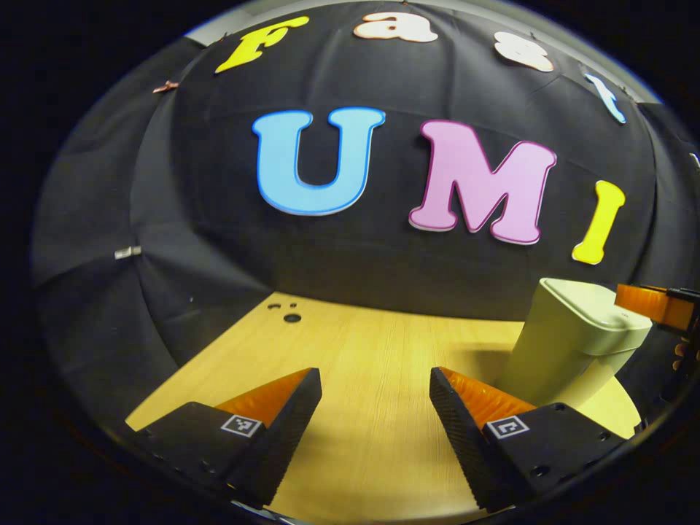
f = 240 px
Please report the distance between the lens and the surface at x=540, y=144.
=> 37.1 cm
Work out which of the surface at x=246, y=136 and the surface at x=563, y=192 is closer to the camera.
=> the surface at x=563, y=192
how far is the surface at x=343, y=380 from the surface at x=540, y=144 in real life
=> 81.0 cm
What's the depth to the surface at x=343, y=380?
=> 43.2 cm
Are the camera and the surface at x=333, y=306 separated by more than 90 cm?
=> no
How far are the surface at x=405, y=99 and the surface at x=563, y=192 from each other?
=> 49.3 cm
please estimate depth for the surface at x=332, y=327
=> 62.7 cm
